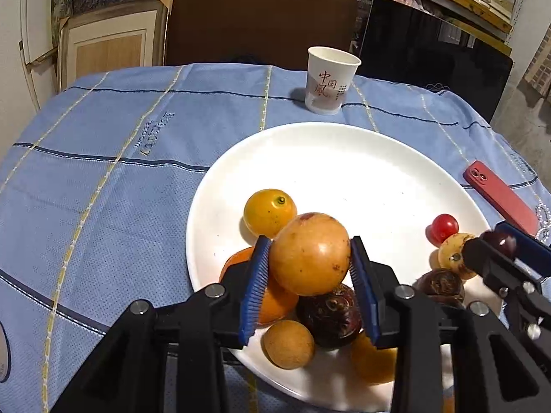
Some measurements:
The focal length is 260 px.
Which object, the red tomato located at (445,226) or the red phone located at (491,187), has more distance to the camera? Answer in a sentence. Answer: Between the red tomato located at (445,226) and the red phone located at (491,187), the one lying at greater depth is the red phone.
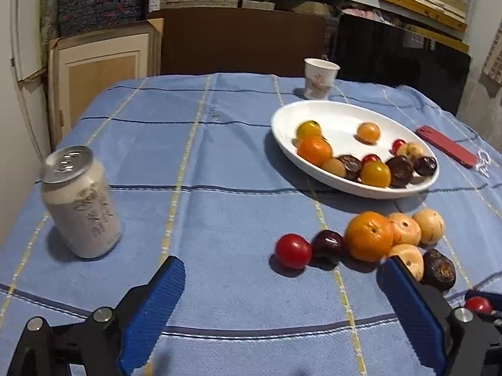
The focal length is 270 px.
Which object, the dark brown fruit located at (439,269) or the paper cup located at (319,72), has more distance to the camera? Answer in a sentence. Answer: Between the dark brown fruit located at (439,269) and the paper cup located at (319,72), the one lying at greater depth is the paper cup.
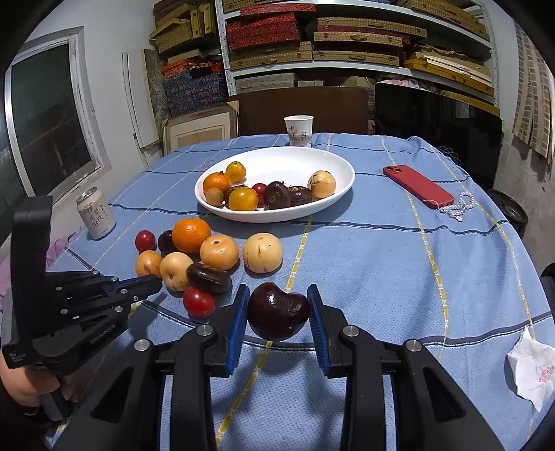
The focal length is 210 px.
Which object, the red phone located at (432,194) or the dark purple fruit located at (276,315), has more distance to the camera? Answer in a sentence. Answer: Between the red phone located at (432,194) and the dark purple fruit located at (276,315), the one lying at greater depth is the red phone.
